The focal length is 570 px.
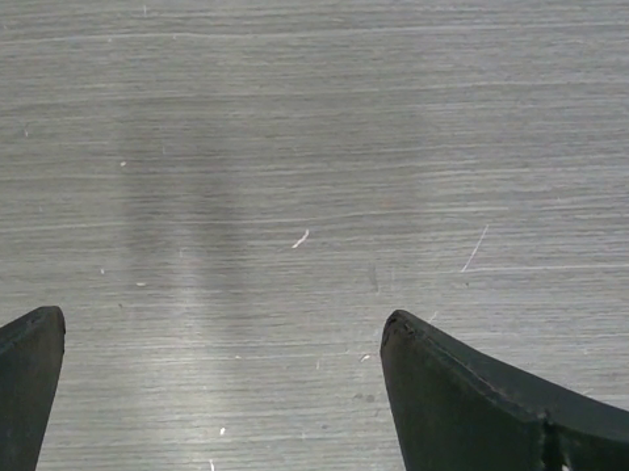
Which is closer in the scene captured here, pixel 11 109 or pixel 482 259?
pixel 11 109

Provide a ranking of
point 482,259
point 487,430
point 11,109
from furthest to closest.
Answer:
point 482,259, point 11,109, point 487,430

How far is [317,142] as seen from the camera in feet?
0.99

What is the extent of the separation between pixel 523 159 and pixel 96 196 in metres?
0.23

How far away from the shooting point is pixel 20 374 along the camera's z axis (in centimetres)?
11.1

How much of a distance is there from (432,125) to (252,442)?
0.20m

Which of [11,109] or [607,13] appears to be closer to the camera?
[11,109]

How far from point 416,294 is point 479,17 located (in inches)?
5.82

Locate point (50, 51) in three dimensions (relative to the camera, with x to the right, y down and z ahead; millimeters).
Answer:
(-137, -96, 281)

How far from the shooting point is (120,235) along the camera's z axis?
28.9 cm

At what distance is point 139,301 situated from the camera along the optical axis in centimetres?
29.2

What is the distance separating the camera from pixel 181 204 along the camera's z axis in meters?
0.29

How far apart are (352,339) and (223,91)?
0.15m

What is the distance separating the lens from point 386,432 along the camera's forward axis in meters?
0.31

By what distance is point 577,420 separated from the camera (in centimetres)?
8.1

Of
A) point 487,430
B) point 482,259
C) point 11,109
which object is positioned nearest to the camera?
point 487,430

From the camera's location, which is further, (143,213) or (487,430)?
(143,213)

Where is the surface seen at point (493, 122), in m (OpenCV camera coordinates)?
(0.092, -0.059, 0.316)

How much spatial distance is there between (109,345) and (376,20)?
0.22 m

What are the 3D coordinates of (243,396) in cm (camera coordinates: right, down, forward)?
(-3.9, 8.7, 30.2)

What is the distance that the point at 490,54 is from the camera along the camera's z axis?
1.031 ft

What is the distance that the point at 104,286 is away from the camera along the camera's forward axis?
0.948ft

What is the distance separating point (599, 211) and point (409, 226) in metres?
0.10
